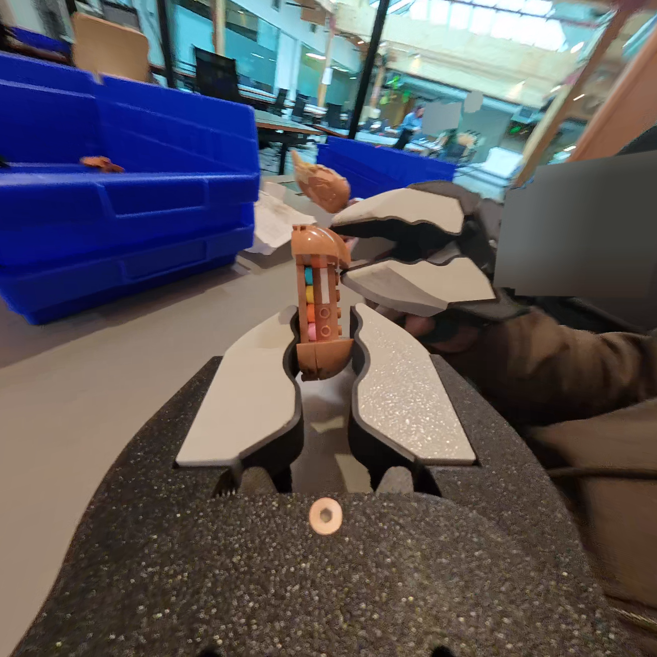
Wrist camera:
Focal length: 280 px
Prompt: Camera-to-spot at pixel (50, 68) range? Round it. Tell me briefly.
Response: Roughly 31cm.

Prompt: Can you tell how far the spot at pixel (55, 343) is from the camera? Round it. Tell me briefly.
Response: Estimated at 19cm.

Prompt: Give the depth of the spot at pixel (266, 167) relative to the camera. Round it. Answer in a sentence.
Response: The depth is 382cm.

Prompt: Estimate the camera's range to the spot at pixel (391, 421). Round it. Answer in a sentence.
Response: Its depth is about 7cm.

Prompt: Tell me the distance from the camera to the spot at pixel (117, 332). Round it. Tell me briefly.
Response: Depth: 21cm.

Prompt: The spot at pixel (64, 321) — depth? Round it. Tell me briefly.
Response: Maybe 21cm.

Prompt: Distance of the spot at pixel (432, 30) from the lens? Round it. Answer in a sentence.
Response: It's roughly 486cm from the lens.

